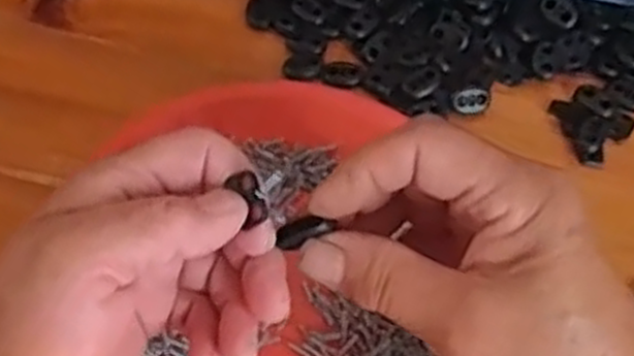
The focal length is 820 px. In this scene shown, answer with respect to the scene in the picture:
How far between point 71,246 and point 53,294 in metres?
0.015

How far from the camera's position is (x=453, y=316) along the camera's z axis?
250 mm

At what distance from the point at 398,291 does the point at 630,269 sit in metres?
0.178

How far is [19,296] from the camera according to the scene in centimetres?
22.6

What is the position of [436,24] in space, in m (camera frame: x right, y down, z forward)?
(0.062, -0.081, 0.450)

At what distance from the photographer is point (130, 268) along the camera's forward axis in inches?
9.41

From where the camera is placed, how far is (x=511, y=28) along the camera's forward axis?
0.448m

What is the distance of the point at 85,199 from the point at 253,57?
0.211 m

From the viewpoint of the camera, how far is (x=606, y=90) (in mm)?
447

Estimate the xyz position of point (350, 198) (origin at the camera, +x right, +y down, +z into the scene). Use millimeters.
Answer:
(10, 7, 264)

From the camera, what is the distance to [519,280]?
0.248 metres

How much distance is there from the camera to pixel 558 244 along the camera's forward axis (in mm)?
247

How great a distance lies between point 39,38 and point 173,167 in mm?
214

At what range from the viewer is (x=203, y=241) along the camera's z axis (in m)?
0.251

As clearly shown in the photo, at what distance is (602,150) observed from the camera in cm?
42.5

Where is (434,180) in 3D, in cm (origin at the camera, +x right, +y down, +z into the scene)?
(3.5, 0.1, 25.8)
